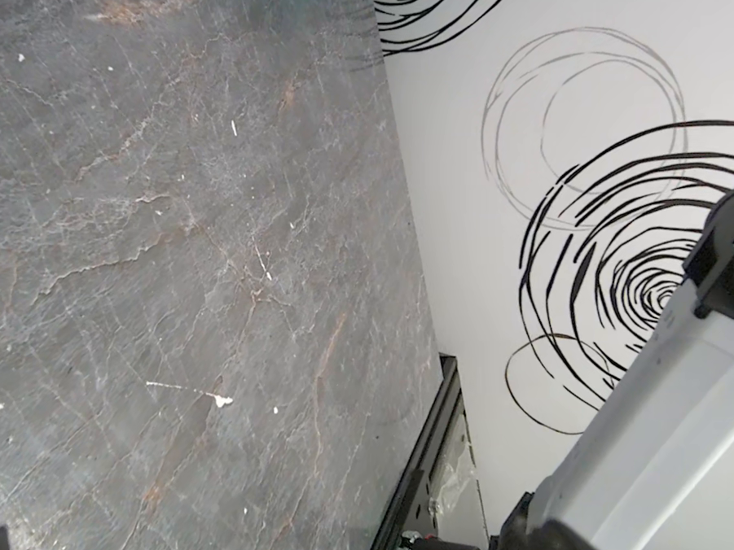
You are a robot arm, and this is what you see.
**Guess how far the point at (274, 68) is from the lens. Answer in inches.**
14.5

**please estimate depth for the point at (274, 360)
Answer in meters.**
0.340

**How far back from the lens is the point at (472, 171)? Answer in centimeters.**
67.1

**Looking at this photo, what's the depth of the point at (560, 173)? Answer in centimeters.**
64.5

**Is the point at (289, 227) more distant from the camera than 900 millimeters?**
nope

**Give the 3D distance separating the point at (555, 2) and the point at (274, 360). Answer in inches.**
18.8

